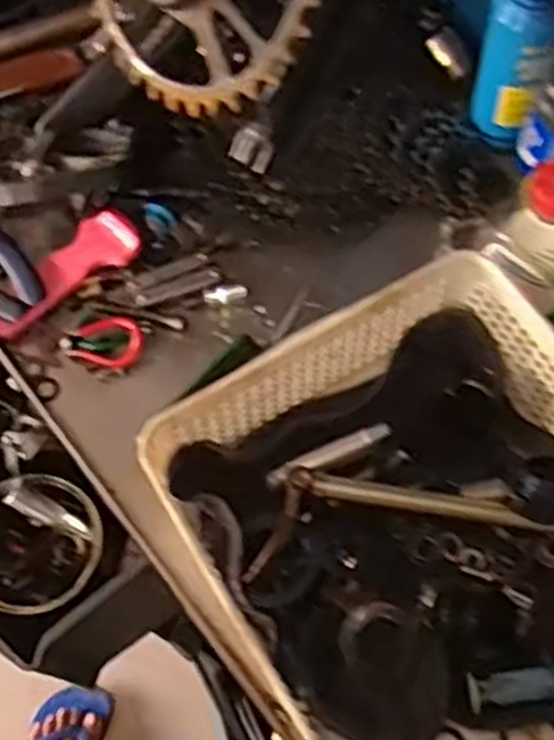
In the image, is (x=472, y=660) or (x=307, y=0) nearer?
(x=307, y=0)

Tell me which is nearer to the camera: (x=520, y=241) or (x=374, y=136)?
(x=520, y=241)

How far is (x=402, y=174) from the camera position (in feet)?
2.111

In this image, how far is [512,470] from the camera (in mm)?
550

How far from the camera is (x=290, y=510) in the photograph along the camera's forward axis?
517mm

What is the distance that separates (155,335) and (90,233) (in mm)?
84

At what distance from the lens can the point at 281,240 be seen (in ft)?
2.111

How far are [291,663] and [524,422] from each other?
0.688 feet

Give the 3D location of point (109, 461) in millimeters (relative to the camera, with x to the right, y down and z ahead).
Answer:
(-110, 60, 579)

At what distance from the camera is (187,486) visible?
0.554m

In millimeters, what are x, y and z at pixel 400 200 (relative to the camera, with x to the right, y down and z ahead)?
(89, -120, 642)

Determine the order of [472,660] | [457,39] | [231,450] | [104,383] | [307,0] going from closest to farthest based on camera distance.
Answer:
1. [307,0]
2. [472,660]
3. [231,450]
4. [104,383]
5. [457,39]

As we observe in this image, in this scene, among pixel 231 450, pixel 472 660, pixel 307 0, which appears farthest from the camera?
pixel 231 450

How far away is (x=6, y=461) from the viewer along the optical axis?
63.6 centimetres

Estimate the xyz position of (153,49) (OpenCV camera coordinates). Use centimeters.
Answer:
(-8.3, -21.3, 60.8)

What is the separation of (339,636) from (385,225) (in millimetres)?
295

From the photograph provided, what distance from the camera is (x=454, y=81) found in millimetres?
681

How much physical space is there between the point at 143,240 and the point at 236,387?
0.581 ft

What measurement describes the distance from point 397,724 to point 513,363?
23.2cm

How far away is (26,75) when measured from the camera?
66.4 cm

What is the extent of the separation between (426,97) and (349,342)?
0.232m

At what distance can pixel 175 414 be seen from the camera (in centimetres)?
49.8
